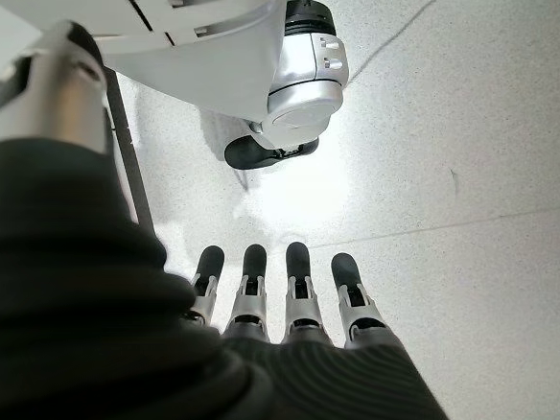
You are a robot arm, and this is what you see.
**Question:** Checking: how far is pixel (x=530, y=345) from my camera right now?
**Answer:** Roughly 0.691 meters

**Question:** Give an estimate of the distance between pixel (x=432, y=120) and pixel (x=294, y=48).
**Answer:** Roughly 0.456 meters

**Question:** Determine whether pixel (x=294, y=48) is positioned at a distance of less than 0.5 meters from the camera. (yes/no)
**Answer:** Yes

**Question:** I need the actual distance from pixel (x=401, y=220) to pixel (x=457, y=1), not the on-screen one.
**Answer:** Roughly 0.430 meters

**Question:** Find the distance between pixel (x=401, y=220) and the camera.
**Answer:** Roughly 0.630 meters

